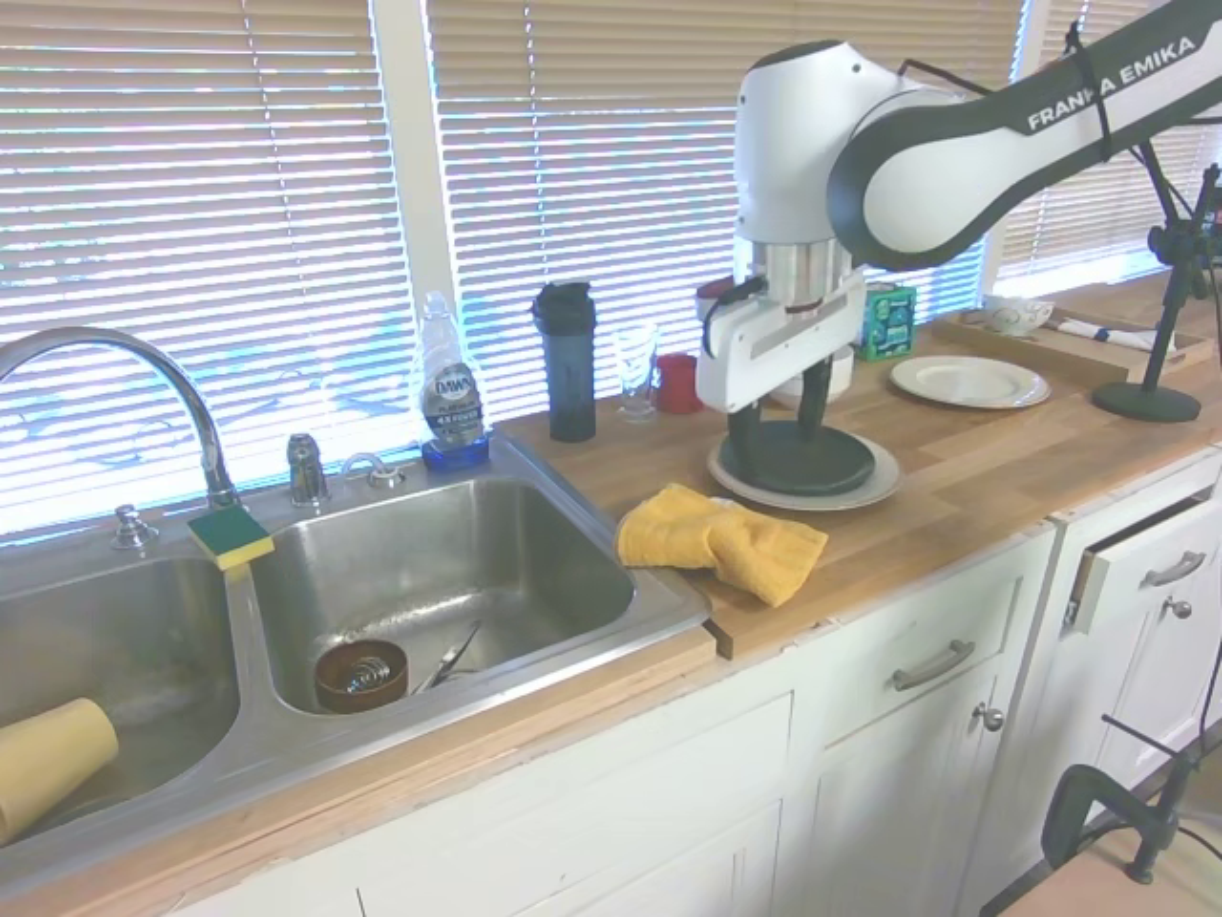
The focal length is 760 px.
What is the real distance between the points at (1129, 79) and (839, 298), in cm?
28.1
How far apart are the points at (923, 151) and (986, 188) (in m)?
0.044
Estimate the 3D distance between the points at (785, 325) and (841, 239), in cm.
13.1
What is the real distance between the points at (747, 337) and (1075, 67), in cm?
26.3
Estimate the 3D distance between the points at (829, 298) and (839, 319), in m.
0.028
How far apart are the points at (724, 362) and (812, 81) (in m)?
0.205
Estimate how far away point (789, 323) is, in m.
0.637
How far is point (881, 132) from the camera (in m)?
0.461
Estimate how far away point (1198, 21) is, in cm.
40.0
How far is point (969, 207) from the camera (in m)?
0.457
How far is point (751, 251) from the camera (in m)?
0.598
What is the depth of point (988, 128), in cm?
43.9
